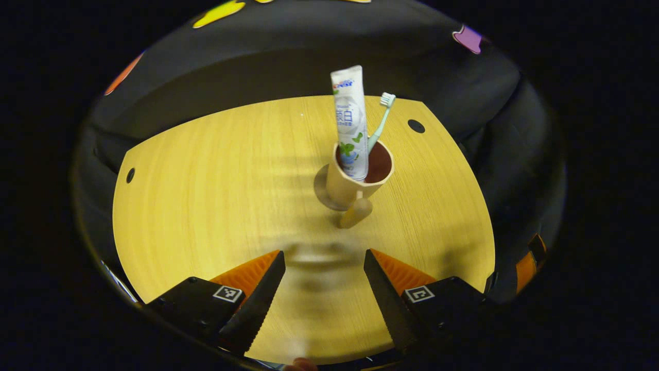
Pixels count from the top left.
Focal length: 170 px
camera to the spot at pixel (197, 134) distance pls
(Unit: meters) 0.229 meters
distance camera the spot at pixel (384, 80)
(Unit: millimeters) 249 millimeters
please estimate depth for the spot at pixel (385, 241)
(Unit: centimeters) 20.1 centimeters
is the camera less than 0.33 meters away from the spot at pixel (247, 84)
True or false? true
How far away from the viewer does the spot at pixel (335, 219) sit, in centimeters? 20.7 centimeters
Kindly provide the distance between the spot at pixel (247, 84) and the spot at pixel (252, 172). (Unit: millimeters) 185 millimeters
